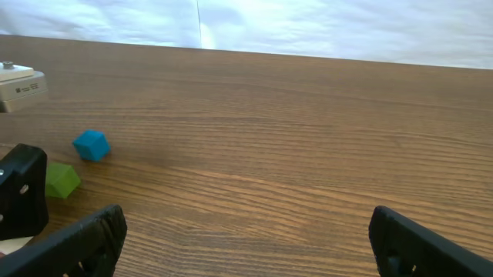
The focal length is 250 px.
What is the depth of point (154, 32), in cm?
60.1
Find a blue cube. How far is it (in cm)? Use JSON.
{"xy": [91, 145], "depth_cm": 30.3}
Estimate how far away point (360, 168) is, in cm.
30.8
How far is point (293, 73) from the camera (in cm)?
50.0
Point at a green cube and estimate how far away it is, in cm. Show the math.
Position in the image: (62, 181)
Edge pixels: (61, 198), (64, 164)
Apparent size = sqrt((64 - 61)^2 + (198 - 164)^2) = 34 px
Real size: about 3.6 cm
Depth = focal length * real size / apparent size = 250 * 3.6 / 34 = 26.5 cm
